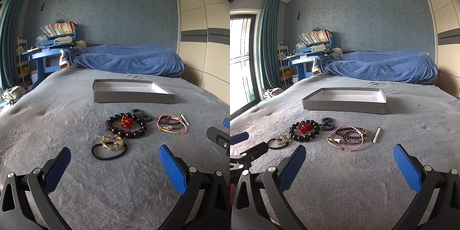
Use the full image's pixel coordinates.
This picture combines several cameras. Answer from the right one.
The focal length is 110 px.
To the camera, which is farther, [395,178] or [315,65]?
[315,65]

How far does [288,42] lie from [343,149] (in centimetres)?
264.3

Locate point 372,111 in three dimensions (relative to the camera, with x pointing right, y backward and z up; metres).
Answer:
(0.086, -0.333, 0.010)

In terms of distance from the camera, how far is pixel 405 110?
0.350m

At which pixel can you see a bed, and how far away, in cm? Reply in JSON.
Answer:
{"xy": [412, 123], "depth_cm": 27.2}

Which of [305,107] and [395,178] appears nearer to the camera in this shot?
[395,178]

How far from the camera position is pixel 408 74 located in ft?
2.806

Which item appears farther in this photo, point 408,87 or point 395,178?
point 408,87

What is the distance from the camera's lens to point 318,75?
1005 millimetres

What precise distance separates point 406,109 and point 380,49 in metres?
1.656

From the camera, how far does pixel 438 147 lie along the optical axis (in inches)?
6.74

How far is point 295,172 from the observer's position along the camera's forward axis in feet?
0.262

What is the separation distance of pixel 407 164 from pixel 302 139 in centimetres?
21.4

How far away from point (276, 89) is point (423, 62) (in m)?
2.094

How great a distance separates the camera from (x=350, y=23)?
1.425m

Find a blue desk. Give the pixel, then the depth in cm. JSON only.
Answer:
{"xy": [304, 61], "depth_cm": 154.0}

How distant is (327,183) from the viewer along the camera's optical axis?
0.446 ft

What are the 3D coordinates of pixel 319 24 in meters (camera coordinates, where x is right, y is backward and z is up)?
(-0.517, -1.524, 1.754)

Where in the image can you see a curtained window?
(235,58)

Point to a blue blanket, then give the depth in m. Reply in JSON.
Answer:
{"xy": [381, 67], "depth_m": 0.981}

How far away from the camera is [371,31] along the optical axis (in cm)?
142.0
